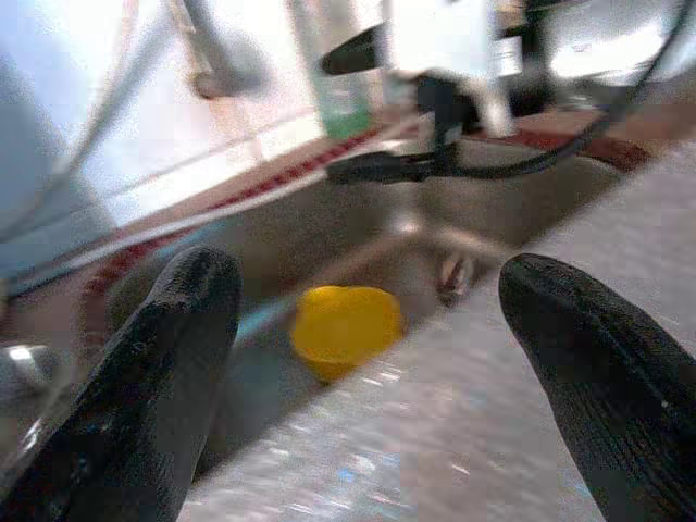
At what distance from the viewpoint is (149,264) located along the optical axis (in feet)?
1.390

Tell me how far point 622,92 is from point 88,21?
462 millimetres

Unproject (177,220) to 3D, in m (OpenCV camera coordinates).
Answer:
(-0.185, -0.042, 0.465)

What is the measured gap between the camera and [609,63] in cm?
20.3

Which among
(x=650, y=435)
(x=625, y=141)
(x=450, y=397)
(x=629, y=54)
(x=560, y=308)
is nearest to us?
(x=650, y=435)

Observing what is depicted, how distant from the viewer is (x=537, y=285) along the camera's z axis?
90 mm

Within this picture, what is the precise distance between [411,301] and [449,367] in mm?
325

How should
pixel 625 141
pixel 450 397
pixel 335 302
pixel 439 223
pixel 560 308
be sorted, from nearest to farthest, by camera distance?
1. pixel 560 308
2. pixel 450 397
3. pixel 625 141
4. pixel 335 302
5. pixel 439 223

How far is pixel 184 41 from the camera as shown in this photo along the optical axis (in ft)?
1.524

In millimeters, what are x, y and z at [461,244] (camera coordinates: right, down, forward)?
(133, -19, 535)

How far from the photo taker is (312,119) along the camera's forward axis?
574 millimetres

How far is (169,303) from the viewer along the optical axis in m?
0.074

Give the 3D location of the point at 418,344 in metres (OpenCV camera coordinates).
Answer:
(0.027, 0.035, 0.180)

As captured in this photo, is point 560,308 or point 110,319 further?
point 110,319

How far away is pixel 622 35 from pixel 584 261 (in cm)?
10.3

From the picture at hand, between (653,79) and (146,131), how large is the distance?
45.4cm

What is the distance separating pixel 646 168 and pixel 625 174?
0.109 meters

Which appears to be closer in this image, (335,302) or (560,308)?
(560,308)

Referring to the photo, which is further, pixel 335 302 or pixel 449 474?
pixel 335 302

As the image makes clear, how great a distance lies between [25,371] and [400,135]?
0.424 m

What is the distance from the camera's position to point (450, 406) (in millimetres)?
156

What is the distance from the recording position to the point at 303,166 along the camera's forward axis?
1.662 feet

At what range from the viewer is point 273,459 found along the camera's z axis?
154 mm
